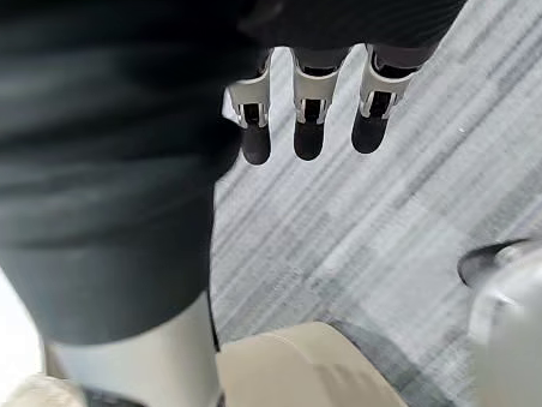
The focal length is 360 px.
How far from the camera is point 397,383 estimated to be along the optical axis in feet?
1.830

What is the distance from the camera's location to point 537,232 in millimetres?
492

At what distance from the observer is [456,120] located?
1.806 ft

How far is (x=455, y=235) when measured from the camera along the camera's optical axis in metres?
0.538

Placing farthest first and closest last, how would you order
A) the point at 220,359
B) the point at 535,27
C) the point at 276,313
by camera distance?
the point at 276,313 > the point at 535,27 > the point at 220,359

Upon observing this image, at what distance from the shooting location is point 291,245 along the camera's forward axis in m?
0.662

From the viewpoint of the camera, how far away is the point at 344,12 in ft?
0.237

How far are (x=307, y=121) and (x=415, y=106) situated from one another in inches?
18.95

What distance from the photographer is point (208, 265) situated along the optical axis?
7.1 cm

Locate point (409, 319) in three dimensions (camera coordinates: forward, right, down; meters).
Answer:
(0.558, 0.211, 0.177)

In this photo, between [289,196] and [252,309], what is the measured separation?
8.70 inches

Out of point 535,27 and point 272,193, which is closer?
point 535,27

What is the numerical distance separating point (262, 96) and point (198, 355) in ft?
0.326

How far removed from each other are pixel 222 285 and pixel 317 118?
2.002 feet

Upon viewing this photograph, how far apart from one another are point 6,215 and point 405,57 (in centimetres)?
10.6

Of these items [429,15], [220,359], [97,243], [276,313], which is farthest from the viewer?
[276,313]

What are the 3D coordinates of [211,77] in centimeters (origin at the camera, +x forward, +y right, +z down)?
(5.5, -0.9, -1.9)

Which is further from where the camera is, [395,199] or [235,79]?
[395,199]

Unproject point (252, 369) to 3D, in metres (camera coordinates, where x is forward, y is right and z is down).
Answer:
(0.356, -0.018, 0.158)

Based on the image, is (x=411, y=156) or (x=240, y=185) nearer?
(x=411, y=156)

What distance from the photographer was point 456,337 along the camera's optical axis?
1.725 ft

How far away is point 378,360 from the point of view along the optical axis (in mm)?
573

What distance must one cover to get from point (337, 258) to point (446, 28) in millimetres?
551
